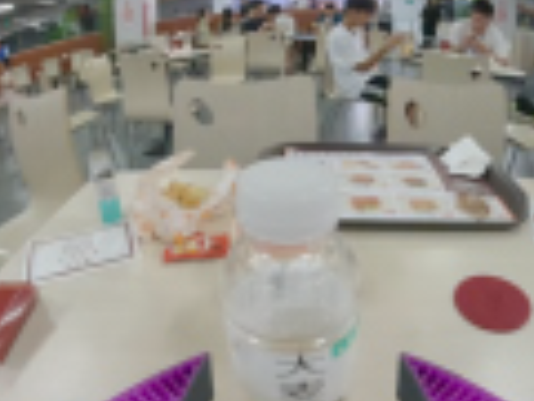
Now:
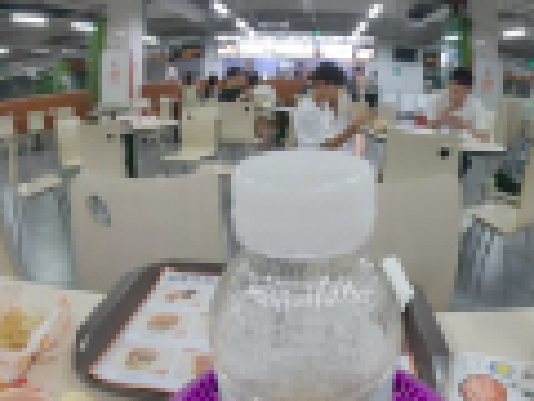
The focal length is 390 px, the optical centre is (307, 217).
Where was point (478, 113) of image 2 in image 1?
[499, 41]
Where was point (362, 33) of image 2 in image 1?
out of view
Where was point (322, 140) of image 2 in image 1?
[353, 64]
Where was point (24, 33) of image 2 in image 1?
out of view
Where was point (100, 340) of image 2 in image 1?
hidden
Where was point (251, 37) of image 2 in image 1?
out of view
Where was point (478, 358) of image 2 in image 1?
out of view
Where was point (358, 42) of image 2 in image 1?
out of view
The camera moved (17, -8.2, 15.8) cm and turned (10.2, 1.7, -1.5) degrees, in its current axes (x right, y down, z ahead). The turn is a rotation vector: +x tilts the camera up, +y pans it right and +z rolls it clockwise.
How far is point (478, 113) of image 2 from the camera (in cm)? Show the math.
In image 1: (499, 41)
Lens distortion: too large to triangulate
Depth by eye: about 260.2 cm
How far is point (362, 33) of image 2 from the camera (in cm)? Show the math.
In image 1: out of view, so can't triangulate
Depth by eye: about 745.0 cm
